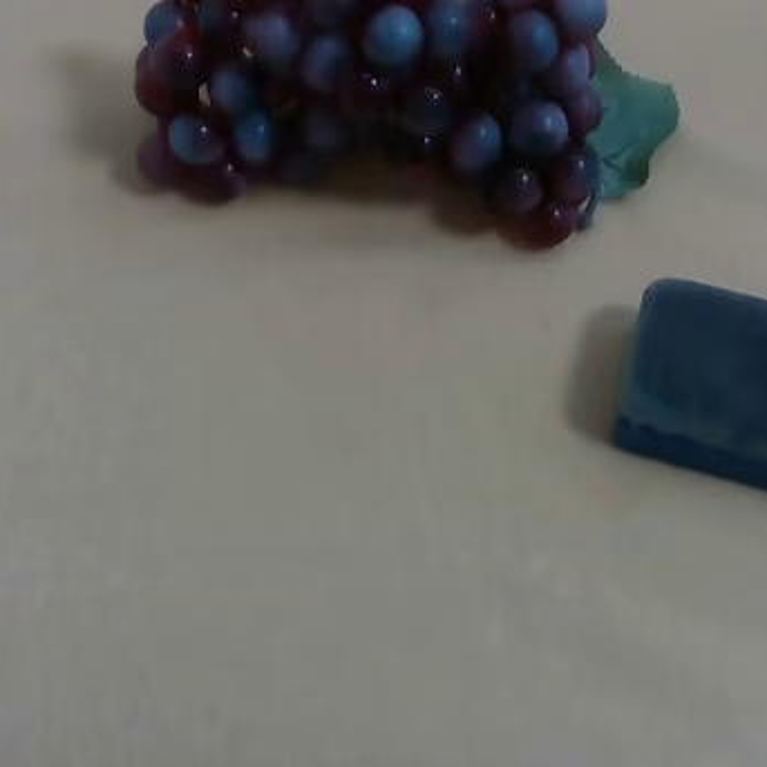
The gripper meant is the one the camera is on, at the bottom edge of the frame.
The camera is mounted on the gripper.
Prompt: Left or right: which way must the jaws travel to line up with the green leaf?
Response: right

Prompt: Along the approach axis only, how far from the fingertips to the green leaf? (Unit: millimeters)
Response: 373

